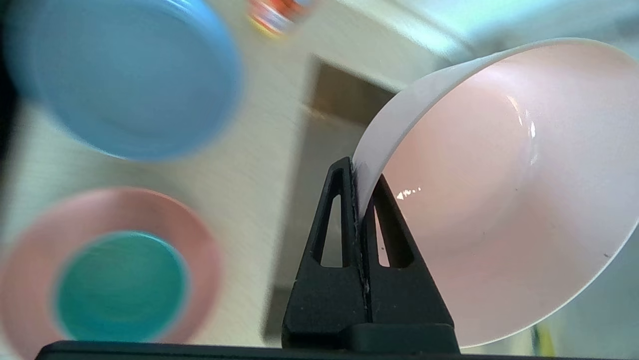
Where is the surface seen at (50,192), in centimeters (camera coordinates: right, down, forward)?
(-27.4, 0.8, 32.3)

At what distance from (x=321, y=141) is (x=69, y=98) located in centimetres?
28.7

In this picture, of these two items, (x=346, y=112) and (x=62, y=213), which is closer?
(x=62, y=213)

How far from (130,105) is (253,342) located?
30.3 centimetres

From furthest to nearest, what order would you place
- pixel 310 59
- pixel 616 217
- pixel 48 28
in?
1. pixel 310 59
2. pixel 48 28
3. pixel 616 217

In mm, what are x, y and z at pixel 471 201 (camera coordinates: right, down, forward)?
(80, 9, 173)

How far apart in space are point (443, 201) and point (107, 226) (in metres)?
0.33

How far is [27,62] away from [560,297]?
46.1 cm

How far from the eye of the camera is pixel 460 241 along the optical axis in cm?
17.7

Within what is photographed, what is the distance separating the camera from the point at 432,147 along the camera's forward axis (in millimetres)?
158

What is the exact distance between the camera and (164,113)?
362 millimetres

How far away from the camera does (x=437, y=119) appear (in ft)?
0.50

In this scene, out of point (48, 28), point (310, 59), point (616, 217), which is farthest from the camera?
point (310, 59)

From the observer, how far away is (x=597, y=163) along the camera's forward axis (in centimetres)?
14.8

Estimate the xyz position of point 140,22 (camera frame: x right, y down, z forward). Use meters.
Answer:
(-0.207, -0.185, 0.365)

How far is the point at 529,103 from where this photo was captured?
0.15m

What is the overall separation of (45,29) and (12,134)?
107 mm

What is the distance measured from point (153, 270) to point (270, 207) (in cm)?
14.7

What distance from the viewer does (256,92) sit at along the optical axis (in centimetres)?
41.6

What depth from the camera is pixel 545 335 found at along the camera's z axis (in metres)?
0.68

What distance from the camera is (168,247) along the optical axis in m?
0.35

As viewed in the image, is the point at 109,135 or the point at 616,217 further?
the point at 109,135

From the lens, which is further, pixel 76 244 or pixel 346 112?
pixel 346 112
